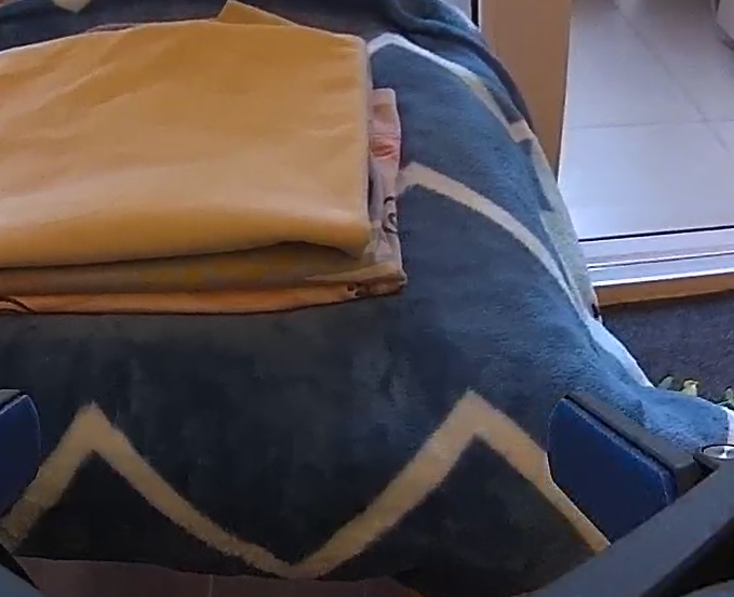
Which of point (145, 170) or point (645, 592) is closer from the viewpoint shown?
point (645, 592)

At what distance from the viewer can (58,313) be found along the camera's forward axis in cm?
31.8

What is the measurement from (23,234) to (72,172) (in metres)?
0.04

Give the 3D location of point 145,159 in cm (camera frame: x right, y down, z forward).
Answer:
(-9.4, -5.8, 33.1)

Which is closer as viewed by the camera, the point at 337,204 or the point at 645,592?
the point at 645,592

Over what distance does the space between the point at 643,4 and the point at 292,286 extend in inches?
69.56

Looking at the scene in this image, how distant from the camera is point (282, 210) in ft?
0.95

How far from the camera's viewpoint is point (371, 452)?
280mm

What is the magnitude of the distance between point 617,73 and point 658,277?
690mm

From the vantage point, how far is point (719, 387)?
0.92 m

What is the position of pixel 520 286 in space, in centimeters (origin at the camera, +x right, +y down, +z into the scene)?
(6.2, -0.5, 32.7)

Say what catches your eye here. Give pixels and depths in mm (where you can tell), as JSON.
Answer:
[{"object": "dark blue zigzag-patterned fleece blanket", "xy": [188, 405]}, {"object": "folded mustard-tan cloth", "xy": [145, 145], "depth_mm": 340}]

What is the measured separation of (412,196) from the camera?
1.290 feet

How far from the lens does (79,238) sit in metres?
0.30

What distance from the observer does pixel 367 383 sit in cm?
29.0

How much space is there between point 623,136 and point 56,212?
1247 mm

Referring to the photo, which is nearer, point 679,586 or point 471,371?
point 679,586

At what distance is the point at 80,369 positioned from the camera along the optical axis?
30.2cm
